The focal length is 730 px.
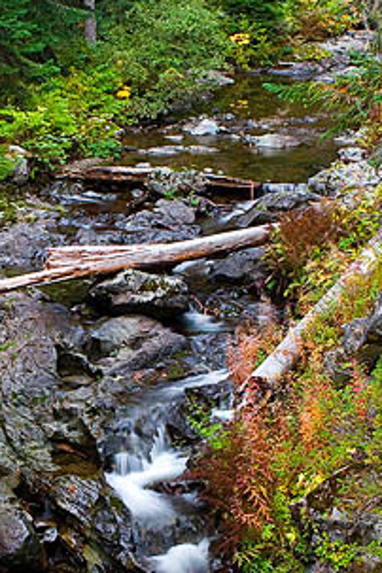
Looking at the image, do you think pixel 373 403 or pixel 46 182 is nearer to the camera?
pixel 373 403

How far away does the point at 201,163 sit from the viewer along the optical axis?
17.1m

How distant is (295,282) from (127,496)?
4.19 metres

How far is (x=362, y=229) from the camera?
10.2 meters

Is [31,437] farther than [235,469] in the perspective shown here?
Yes

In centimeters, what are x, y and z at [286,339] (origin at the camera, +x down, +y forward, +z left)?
(60, 821, -107)

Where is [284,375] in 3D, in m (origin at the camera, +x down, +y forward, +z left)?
(0.94, 7.71, -0.99)

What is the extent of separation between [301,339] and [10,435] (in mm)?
3370

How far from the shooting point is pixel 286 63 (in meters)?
26.6

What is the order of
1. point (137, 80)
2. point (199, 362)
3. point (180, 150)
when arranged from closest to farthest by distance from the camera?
point (199, 362) → point (180, 150) → point (137, 80)

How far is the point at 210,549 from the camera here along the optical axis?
22.6 feet

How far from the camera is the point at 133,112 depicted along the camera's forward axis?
20.3m

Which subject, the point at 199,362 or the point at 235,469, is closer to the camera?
the point at 235,469

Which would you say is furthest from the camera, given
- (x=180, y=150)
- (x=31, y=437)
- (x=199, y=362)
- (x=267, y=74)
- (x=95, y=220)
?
(x=267, y=74)

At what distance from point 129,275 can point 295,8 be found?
22795 mm

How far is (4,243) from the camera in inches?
499

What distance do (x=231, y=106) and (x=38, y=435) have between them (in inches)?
627

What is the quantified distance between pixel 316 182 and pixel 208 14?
1267cm

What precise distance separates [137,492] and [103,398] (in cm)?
154

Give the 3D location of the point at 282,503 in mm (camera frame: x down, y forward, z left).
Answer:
(1854, 6209, -781)

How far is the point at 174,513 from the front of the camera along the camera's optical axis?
7.34 metres

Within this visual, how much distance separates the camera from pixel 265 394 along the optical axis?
7439mm

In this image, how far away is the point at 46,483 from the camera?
7.40 meters
